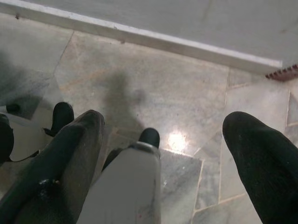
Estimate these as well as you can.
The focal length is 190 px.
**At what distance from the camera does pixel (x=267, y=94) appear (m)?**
0.622 m

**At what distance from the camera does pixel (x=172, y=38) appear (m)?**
0.547 m

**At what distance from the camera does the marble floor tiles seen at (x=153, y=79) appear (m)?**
0.631 m

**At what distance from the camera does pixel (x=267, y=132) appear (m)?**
0.072 m

